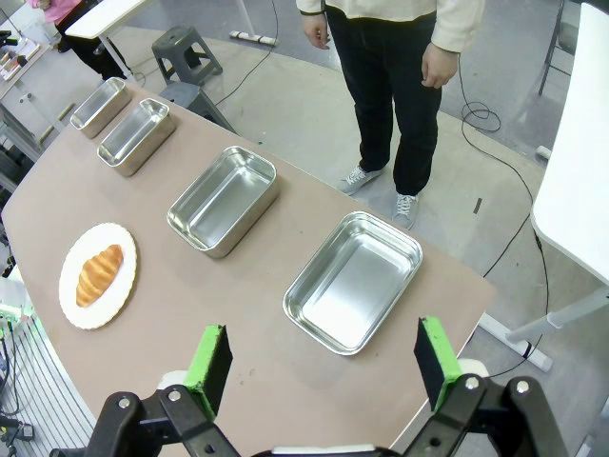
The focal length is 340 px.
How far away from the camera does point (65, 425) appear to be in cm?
63.6

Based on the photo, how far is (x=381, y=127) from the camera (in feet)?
4.280

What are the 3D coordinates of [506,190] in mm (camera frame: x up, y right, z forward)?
(216, 973, 1454)

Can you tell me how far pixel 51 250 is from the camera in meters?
0.667

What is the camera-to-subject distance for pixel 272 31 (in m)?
2.375

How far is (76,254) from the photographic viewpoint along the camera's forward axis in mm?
623

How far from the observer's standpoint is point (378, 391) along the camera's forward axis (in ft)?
1.412

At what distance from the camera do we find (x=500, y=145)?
5.137 ft

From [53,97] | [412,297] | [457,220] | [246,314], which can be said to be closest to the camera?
[412,297]

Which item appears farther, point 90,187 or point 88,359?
point 90,187

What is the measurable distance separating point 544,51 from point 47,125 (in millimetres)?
4299

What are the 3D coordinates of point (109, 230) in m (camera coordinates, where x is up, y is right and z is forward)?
(0.010, -0.399, 0.625)

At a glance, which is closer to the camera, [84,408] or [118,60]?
[84,408]

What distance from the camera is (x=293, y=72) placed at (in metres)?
2.111

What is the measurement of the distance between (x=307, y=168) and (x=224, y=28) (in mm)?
1806

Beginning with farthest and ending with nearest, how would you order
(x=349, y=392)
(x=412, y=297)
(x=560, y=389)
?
(x=560, y=389) → (x=412, y=297) → (x=349, y=392)

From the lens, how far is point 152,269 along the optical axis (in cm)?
58.2

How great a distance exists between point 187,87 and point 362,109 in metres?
0.894

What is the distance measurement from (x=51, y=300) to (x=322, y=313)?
599 millimetres

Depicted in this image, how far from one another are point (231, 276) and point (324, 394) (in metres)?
0.237

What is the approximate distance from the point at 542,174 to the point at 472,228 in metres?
0.539

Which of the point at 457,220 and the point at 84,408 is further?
the point at 457,220

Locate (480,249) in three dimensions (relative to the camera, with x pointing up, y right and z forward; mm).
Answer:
(-63, 767, 1374)
